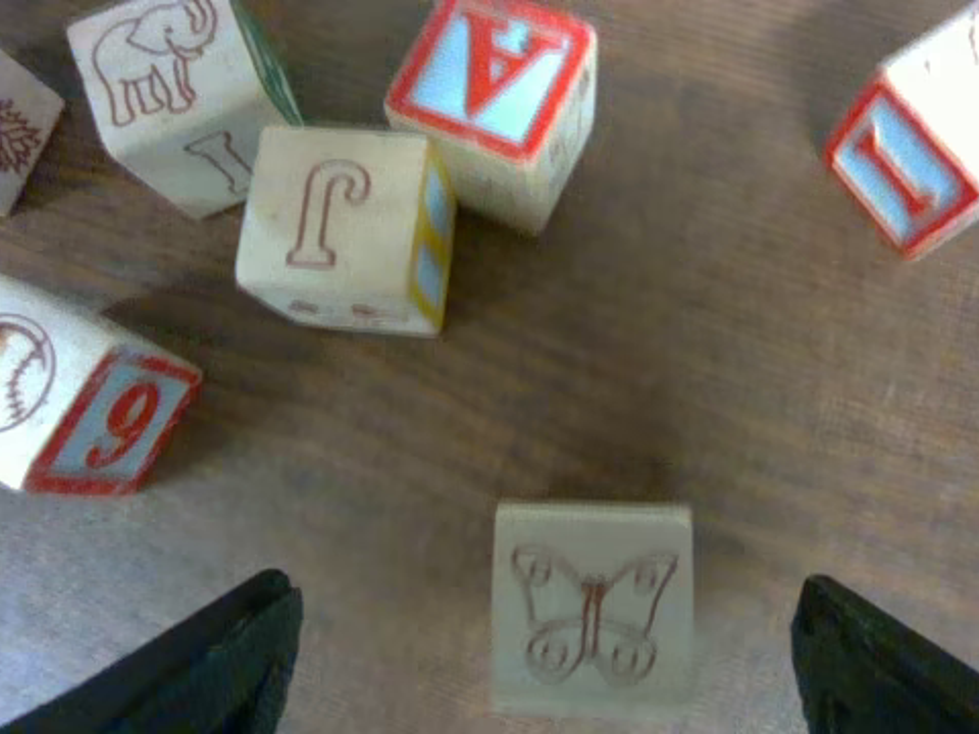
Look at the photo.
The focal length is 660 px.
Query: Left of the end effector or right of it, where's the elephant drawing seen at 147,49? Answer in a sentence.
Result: Relative to the gripper, the elephant drawing seen at 147,49 is on the left.
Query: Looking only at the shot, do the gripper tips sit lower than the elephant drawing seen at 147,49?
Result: Yes.
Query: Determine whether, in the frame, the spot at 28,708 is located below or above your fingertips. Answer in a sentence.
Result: In the frame, the spot at 28,708 is below the fingertips.
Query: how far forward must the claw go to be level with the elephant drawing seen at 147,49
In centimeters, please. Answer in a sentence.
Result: In the gripper's forward direction, the gap from the tips to the elephant drawing seen at 147,49 measures 6.4cm.
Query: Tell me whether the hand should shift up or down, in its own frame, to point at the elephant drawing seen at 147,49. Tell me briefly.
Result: You'd move up.
